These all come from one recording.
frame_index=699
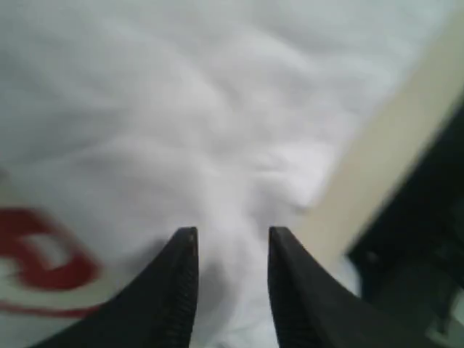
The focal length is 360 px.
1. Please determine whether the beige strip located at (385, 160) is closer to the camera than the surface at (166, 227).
no
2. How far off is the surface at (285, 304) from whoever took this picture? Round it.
0.09 m
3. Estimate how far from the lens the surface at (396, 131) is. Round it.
0.19 m
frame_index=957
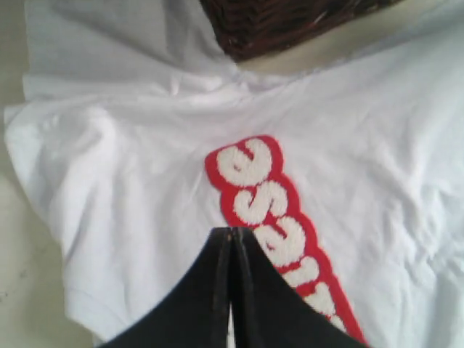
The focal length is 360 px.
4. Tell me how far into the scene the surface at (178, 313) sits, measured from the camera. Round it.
0.07 m
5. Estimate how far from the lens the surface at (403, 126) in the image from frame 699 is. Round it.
0.19 m
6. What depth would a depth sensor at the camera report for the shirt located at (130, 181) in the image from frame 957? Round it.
0.29 m
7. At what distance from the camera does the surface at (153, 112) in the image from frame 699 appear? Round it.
0.13 m
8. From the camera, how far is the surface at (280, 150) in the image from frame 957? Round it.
0.30 m
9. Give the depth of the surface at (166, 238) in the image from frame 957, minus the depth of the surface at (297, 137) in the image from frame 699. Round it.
0.11 m
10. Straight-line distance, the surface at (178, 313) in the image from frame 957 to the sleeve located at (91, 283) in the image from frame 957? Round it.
0.22 m
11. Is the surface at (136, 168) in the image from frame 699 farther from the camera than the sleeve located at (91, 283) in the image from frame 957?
no
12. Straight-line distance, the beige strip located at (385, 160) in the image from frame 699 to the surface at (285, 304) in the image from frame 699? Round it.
0.14 m
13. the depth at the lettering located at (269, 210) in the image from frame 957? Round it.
0.29 m
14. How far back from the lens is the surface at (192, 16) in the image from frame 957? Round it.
0.32 m
